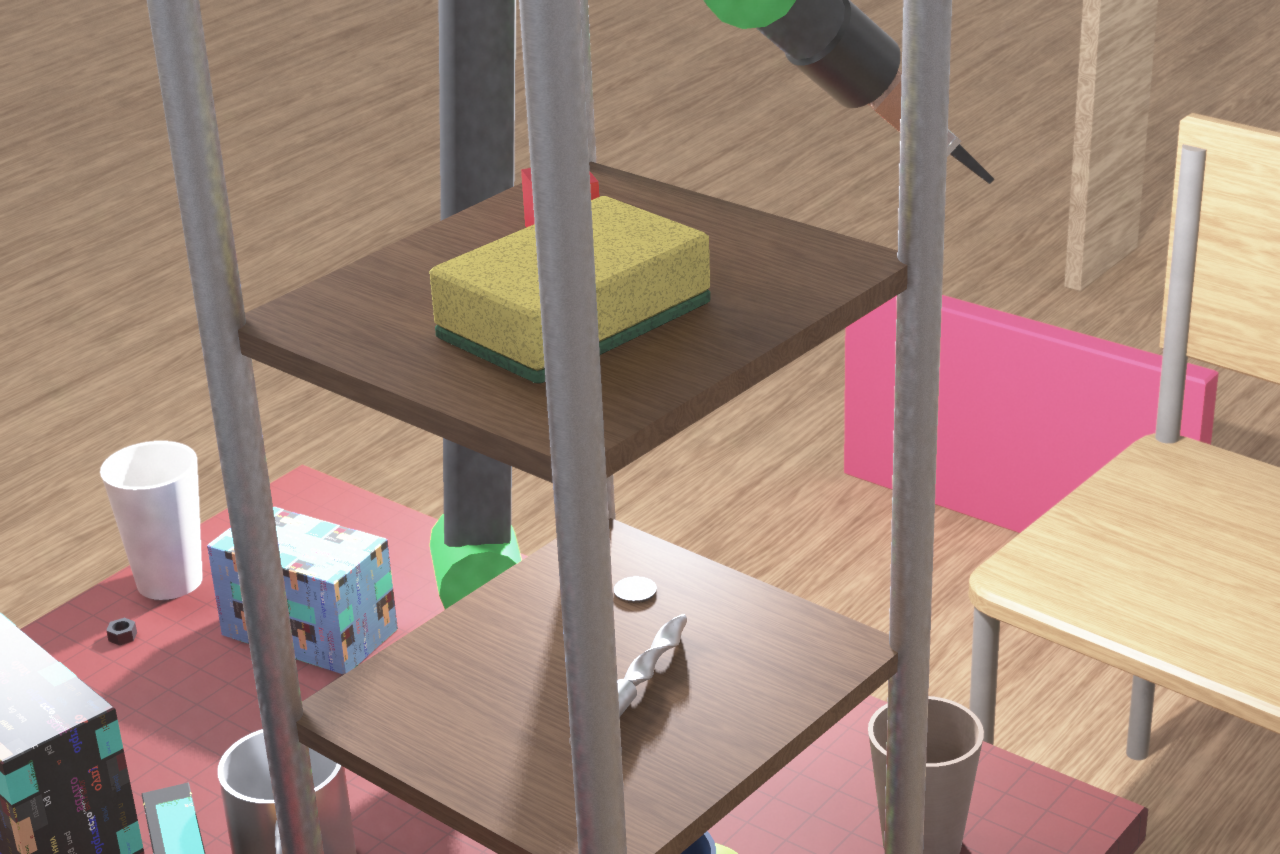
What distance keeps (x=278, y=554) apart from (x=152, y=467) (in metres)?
0.622

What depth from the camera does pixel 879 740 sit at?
1324 mm

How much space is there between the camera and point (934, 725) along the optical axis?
133.7 centimetres

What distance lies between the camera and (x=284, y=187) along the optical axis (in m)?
4.395

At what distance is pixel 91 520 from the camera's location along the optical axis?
10.697 feet

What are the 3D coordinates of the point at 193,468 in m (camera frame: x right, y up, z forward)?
(-0.337, -0.031, 1.592)

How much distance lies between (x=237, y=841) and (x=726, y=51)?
391.5 centimetres

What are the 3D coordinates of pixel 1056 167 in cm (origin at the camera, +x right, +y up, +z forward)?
(85.4, 53.2, 432.5)

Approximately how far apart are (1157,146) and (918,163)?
11.739 ft

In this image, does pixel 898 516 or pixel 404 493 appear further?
pixel 404 493

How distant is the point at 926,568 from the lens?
1.095 m

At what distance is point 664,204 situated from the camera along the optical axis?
1.086m

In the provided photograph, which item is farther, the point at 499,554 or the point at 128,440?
the point at 128,440

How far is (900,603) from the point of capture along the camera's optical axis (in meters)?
1.106

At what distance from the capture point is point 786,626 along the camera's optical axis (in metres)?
1.147

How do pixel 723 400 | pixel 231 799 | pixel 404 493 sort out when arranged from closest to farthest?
pixel 723 400 → pixel 231 799 → pixel 404 493

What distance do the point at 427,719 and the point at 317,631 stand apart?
0.454 m
